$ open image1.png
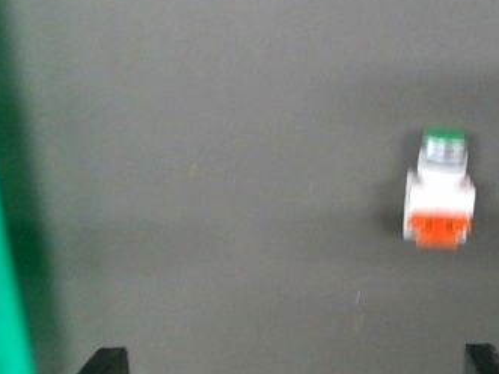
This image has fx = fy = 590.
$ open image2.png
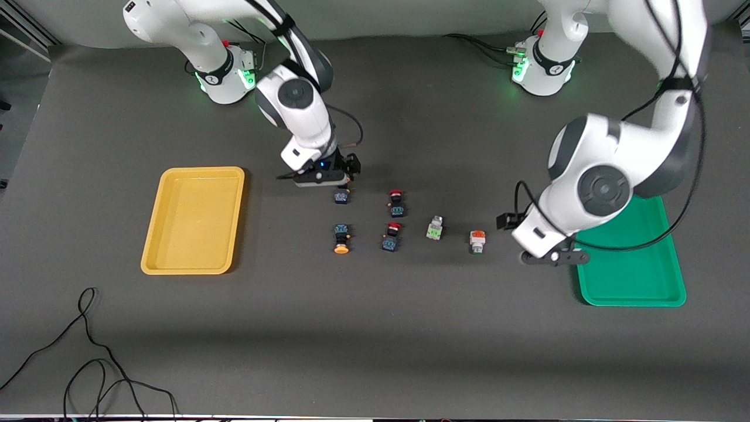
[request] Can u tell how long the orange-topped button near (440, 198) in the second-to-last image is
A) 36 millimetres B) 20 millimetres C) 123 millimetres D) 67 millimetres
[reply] D) 67 millimetres
